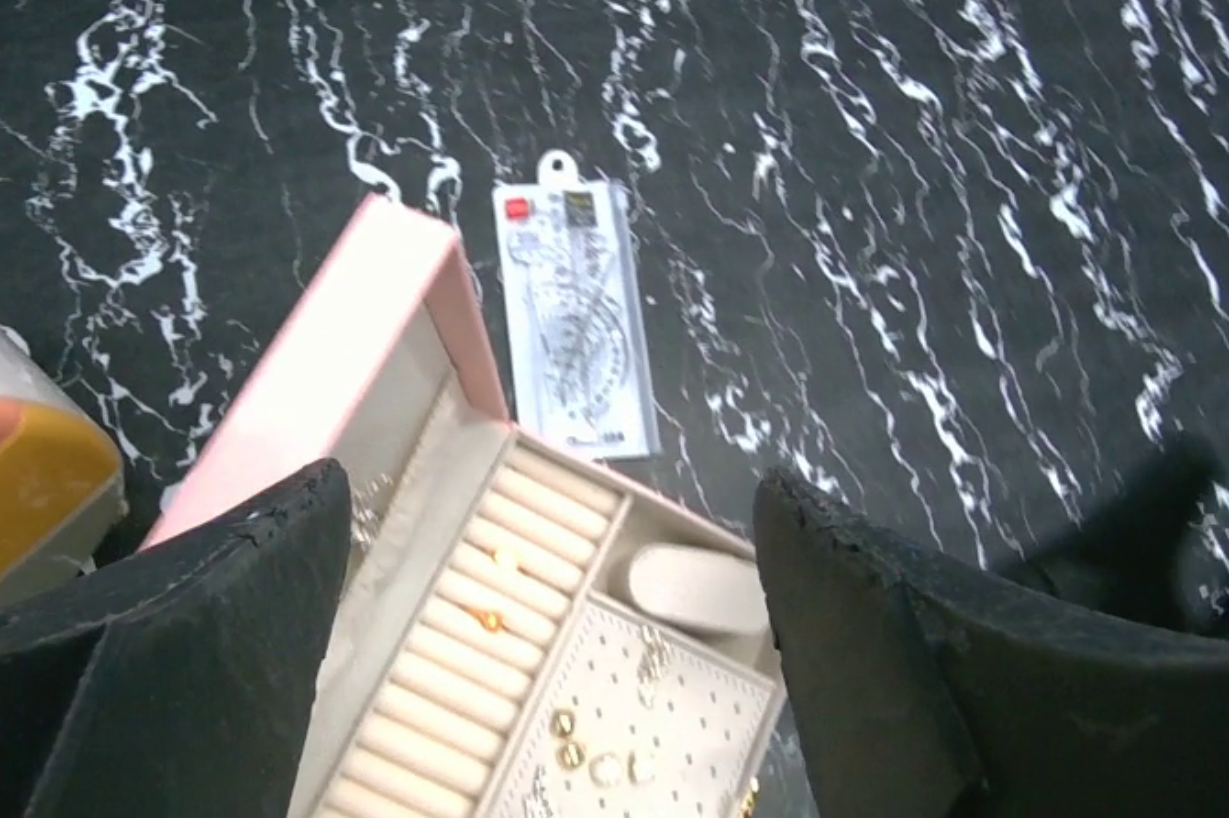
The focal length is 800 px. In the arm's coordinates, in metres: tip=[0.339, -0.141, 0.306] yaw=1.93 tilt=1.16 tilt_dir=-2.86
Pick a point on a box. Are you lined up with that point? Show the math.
Box: at (503, 672)
Spot straight below the gripper: (469, 555)
Gap right in the picture ~ 0.017 m
Gap up in the picture ~ -0.051 m
Picture right, in the arm's axes = (cos(yaw), sin(yaw)) = (cos(1.93), sin(1.93)) = (-0.352, 0.936)
Picture up, in the arm's axes = (-sin(yaw), cos(yaw)) = (-0.936, -0.352)
Move = gap right * picture right + gap up * picture up = 0.017 * (-0.352, 0.936) + (-0.051) * (-0.936, -0.352) = (0.042, 0.034) m
Goal = tip + move = (0.339, -0.141) + (0.042, 0.034) = (0.381, -0.107) m
Length of the move = sqrt(0.042**2 + 0.034**2) = 0.054 m
Lined up (within 0.02 m)? 0.054 >= 0.02, so no
